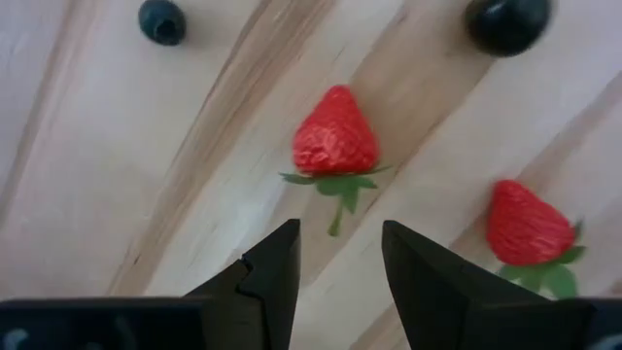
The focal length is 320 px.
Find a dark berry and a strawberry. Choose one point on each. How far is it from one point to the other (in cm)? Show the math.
Dark berry: at (160, 15), depth: about 10.9 cm
Strawberry: at (335, 144), depth: about 11.9 cm
Gap across the image: about 7.6 cm
Depth gap = 11.9 - 10.9 = 1.0 cm
Distance = sqrt(gap across the image^2 + depth gap^2) = sqrt(7.6^2 + 1.0^2) = 7.7 cm
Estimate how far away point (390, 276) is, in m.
0.10
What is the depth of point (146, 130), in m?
0.15
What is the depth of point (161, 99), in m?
0.15
